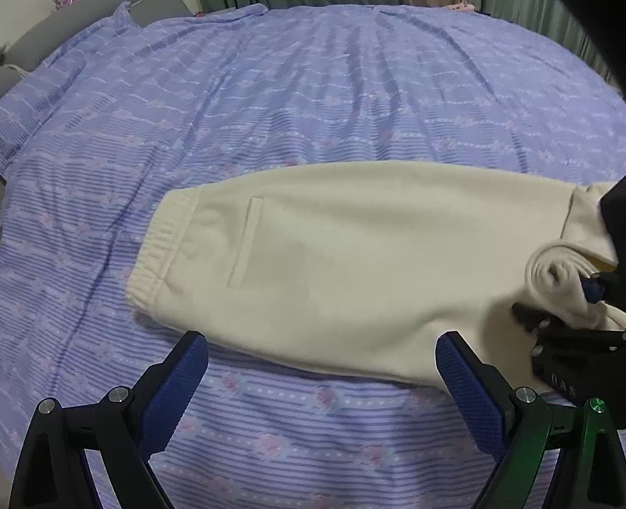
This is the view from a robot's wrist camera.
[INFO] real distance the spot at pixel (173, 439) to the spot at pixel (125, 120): 0.471 m
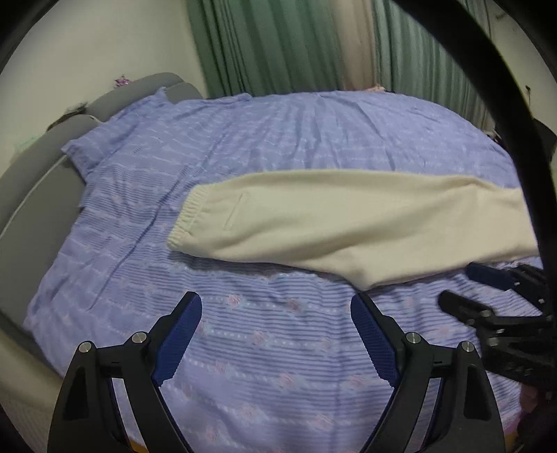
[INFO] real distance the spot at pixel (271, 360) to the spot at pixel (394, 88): 2.419 m
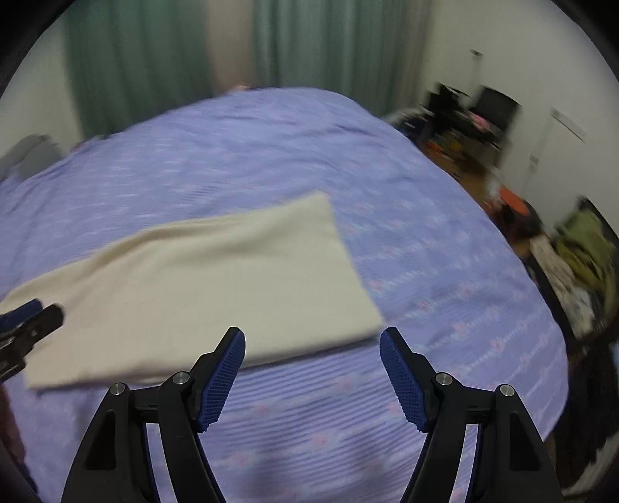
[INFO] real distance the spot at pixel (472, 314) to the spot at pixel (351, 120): 0.712 m
